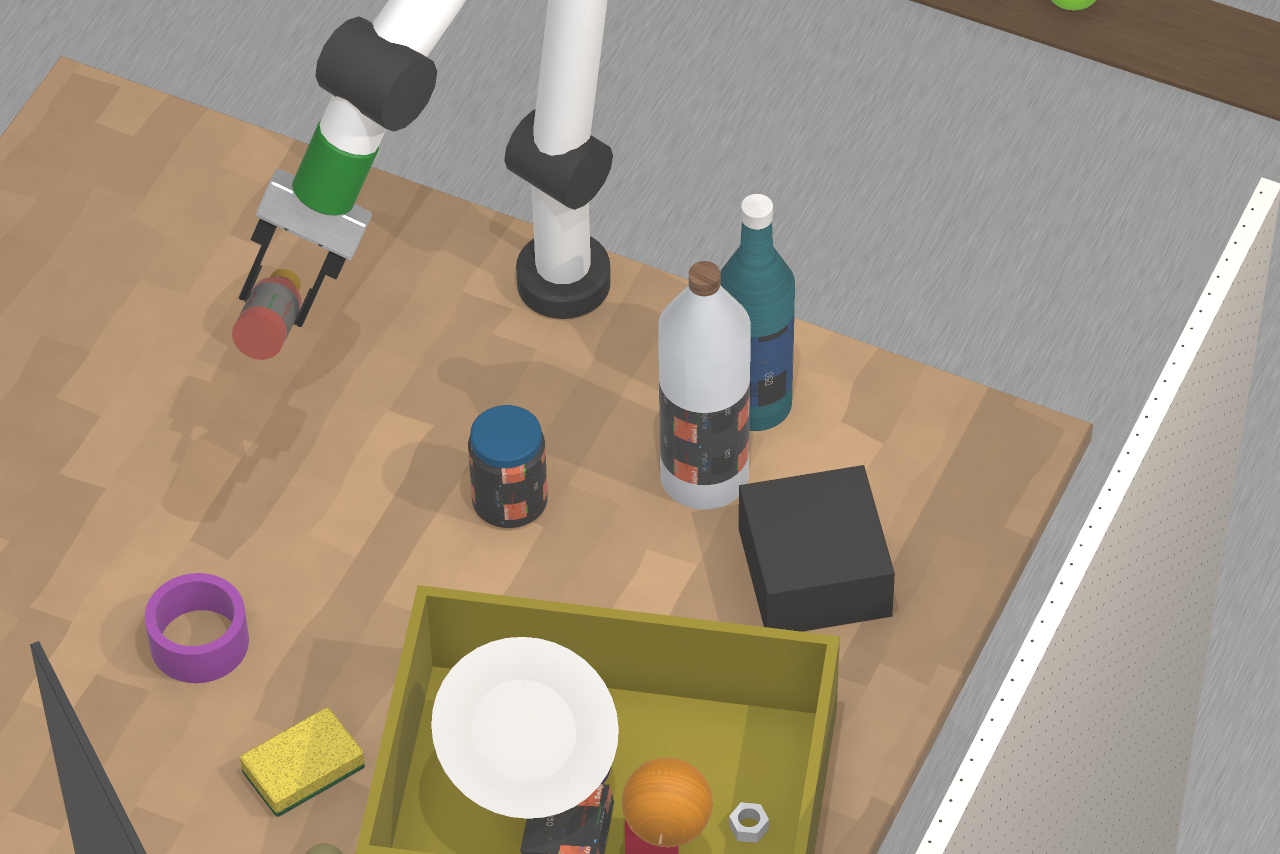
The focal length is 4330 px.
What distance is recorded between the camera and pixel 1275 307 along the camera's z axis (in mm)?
5555

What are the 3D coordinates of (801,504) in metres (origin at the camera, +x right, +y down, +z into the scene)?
(0.156, 0.075, 4.182)

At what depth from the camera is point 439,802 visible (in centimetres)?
406.1

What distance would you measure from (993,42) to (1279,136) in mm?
408

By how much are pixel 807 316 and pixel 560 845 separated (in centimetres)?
167.5

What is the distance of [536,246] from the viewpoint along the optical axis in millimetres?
4382

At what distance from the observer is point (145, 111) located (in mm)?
4603

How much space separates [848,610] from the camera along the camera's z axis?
13.666 ft

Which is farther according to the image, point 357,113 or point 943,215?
point 943,215

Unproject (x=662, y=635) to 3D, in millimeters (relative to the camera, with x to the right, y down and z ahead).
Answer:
(21, 195, 4055)

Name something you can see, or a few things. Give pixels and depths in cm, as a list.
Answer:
- nut [749,831]: 401.7 cm
- box [816,550]: 414.8 cm

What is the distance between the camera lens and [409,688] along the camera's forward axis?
158.51 inches

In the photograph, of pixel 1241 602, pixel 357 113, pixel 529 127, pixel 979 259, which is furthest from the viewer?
pixel 979 259

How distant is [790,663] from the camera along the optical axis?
4058 millimetres

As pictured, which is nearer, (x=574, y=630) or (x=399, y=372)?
(x=574, y=630)

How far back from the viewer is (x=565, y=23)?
4141 millimetres

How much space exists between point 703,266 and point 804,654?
375mm

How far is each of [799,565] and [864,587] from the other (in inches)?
2.59
